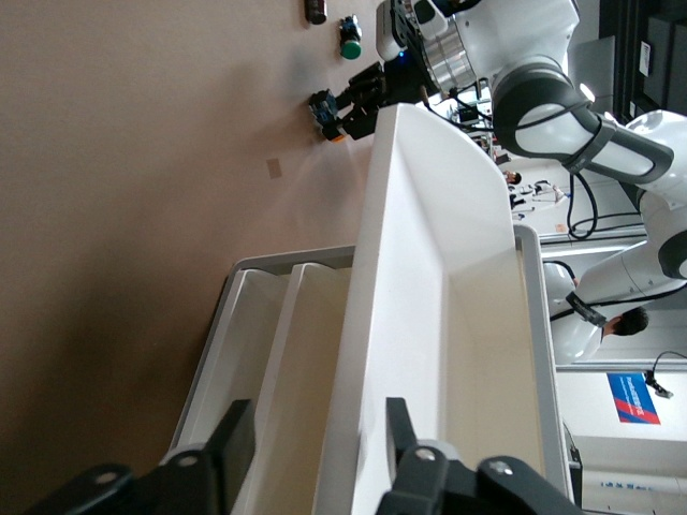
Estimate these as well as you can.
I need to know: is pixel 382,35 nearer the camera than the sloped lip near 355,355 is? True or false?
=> False
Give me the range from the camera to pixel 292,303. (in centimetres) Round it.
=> 36cm
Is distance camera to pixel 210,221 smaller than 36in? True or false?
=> True
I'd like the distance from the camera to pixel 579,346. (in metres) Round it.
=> 0.91m
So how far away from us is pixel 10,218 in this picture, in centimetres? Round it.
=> 24cm
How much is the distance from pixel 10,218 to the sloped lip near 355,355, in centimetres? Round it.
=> 23cm
